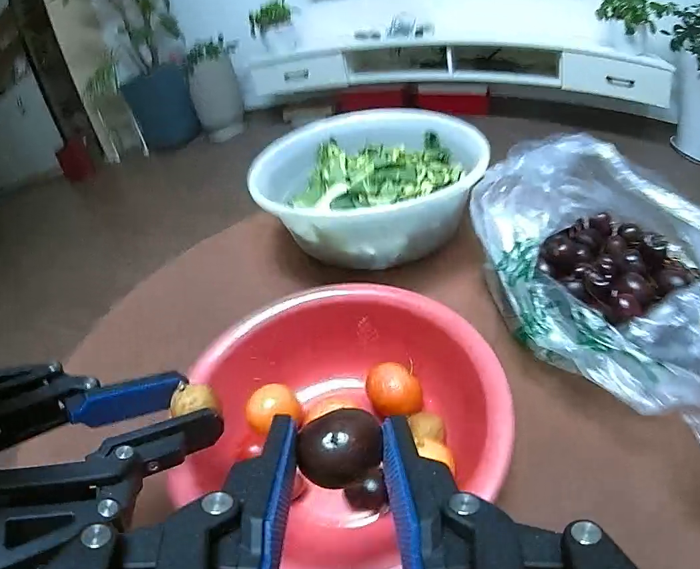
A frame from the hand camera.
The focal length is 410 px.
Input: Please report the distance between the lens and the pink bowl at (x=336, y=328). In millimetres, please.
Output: It's about 283 mm away.
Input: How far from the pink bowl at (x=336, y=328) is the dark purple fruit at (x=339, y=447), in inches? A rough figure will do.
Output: 7 in
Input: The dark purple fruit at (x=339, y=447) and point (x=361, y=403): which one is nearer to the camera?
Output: The closer one is the dark purple fruit at (x=339, y=447).
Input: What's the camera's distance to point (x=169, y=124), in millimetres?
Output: About 2156 mm.
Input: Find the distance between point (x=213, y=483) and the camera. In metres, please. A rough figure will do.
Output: The depth is 0.20 m.
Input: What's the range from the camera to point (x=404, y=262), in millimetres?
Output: It's about 367 mm away.
